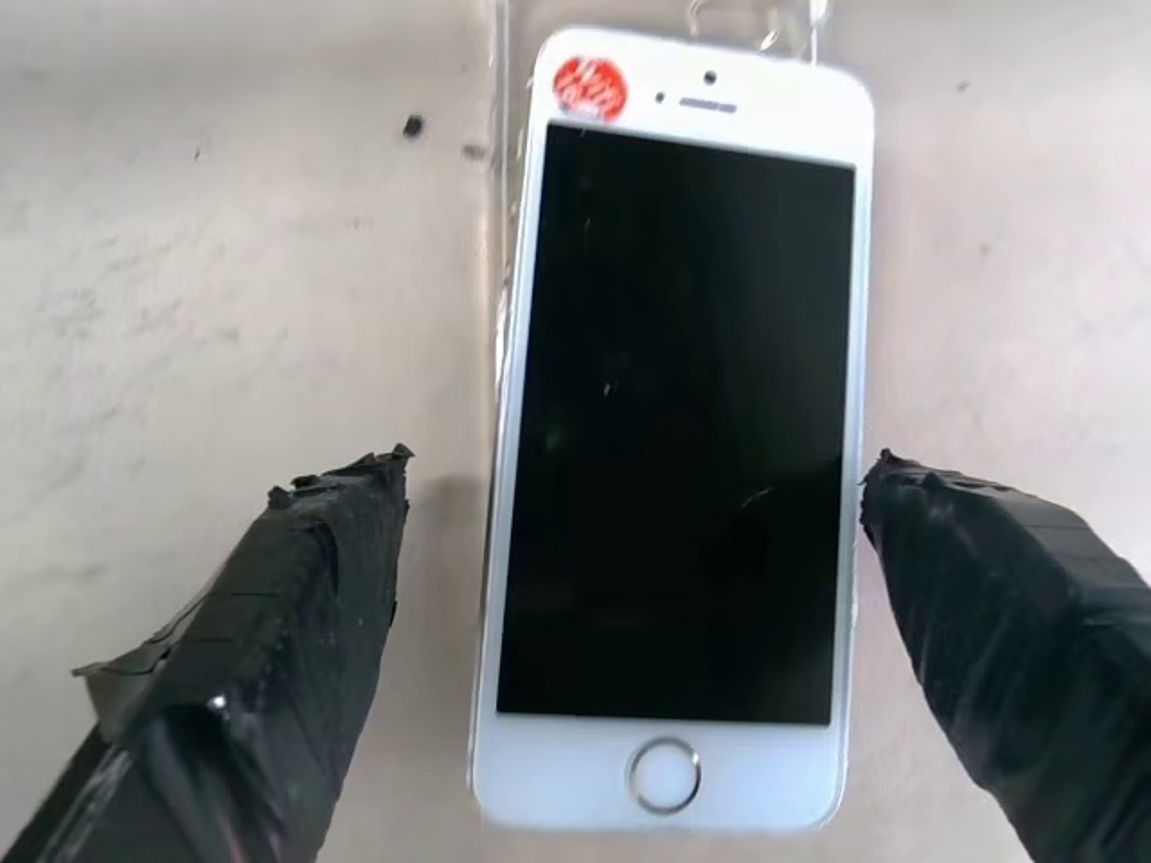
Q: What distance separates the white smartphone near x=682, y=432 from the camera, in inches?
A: 4 inches.
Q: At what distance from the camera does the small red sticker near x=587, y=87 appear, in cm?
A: 11 centimeters.
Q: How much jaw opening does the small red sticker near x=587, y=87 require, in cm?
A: 1 centimeter.
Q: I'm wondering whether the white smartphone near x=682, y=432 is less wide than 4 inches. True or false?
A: True.
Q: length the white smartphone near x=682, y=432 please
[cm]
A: 12 centimeters.
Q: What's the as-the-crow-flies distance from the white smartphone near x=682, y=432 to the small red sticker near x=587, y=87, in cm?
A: 5 centimeters.
